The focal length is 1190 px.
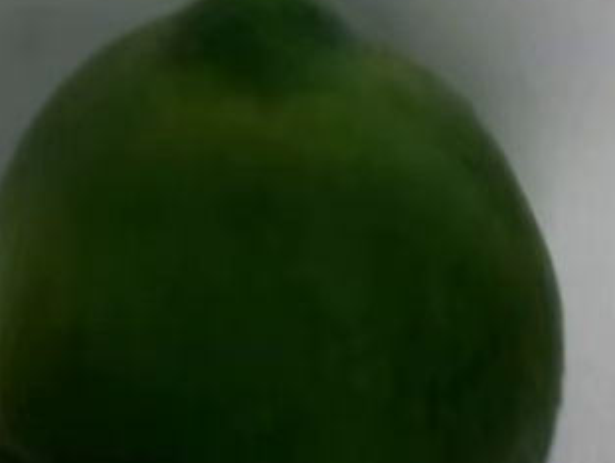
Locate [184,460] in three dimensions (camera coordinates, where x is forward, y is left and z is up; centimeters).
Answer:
(10.6, 1.1, -2.0)

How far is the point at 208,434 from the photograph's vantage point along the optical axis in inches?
4.17

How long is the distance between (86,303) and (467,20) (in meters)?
0.074

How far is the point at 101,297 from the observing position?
10.8 centimetres

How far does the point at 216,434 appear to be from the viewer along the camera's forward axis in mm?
106

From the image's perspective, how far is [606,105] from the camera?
16.2cm

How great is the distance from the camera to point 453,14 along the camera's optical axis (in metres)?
0.158

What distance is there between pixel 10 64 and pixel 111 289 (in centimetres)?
6.3

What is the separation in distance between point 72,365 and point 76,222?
0.014 meters

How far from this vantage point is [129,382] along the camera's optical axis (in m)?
0.106

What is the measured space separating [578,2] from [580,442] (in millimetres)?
63

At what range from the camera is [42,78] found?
160mm

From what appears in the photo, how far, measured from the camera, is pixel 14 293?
114 millimetres

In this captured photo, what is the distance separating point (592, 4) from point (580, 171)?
0.023 m

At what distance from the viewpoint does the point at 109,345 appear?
106 millimetres

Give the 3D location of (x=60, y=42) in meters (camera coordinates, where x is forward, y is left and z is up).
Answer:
(0.158, 0.033, 0.025)

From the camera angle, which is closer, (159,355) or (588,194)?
(159,355)

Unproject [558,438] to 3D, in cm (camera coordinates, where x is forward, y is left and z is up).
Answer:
(17.5, -3.6, -3.0)
